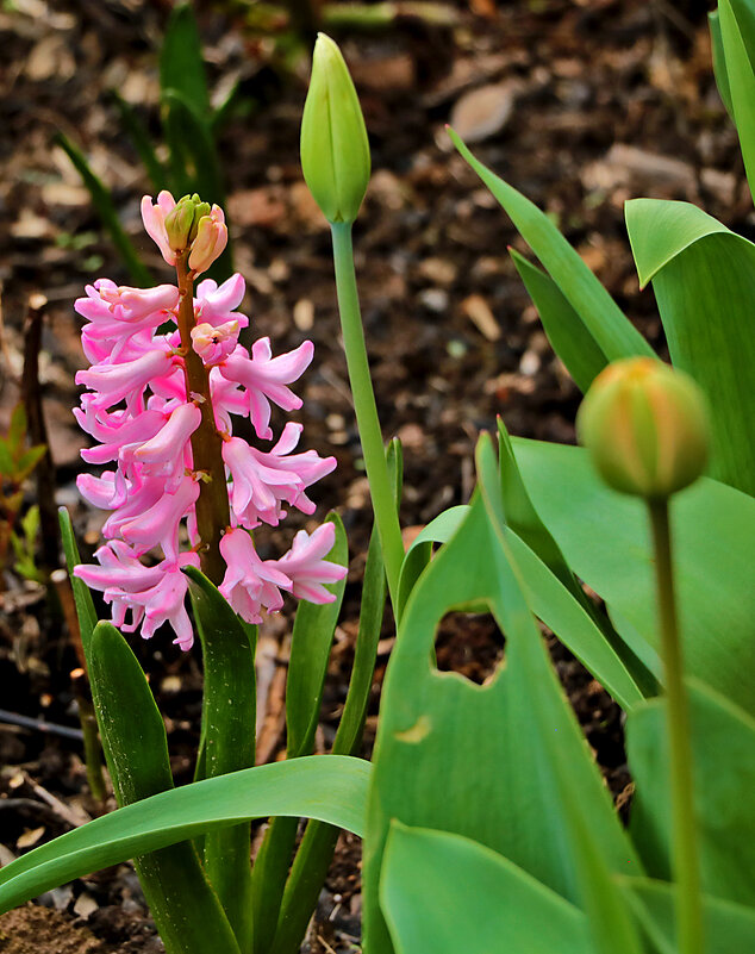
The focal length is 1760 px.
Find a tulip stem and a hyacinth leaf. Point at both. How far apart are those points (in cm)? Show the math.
Tulip stem: pixel (367, 407), depth ≈ 47.9 cm
Hyacinth leaf: pixel (143, 781), depth ≈ 47.2 cm
Offset in the image plane ≈ 11.7 cm
Depth offset = 47.9 − 47.2 = 0.7 cm
Distance = √(offset in the image plane² + depth offset²) = √(11.7² + 0.7²) = 11.7 cm
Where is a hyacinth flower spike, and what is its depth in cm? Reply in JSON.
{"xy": [199, 484], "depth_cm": 48.0}
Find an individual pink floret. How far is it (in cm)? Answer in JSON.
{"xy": [268, 379], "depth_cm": 47.6}
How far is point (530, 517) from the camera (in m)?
0.500
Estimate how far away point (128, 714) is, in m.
0.463
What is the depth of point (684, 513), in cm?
49.0
